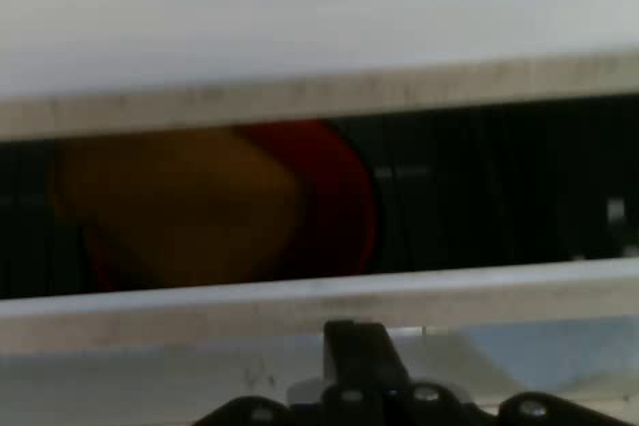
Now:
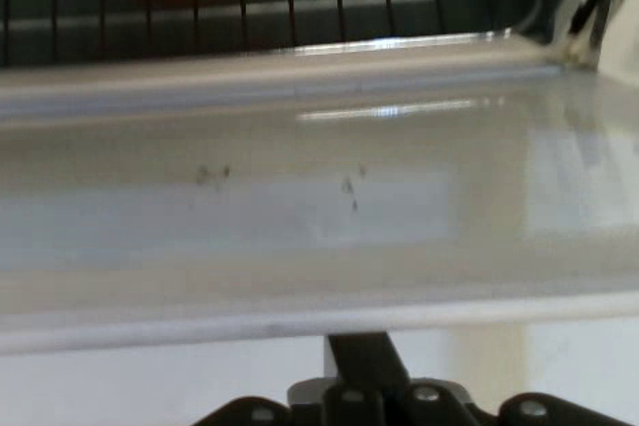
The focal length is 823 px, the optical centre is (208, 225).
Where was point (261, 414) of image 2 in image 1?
on the gripper
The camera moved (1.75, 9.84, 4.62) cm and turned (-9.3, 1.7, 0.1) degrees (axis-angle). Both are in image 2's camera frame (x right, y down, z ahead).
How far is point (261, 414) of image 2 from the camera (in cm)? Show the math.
Same point in image 1: it moves with the camera, so can't triangulate
Estimated depth ~ 13.0 cm
